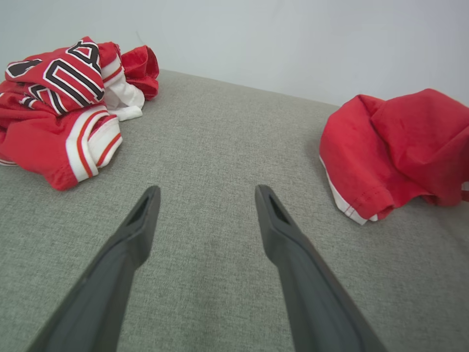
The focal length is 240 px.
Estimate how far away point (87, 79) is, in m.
0.205
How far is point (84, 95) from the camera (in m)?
0.205
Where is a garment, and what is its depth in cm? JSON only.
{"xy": [410, 142], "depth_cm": 20.5}
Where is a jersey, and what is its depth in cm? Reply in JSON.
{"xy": [53, 98], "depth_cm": 19.8}
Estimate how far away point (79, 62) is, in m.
0.204
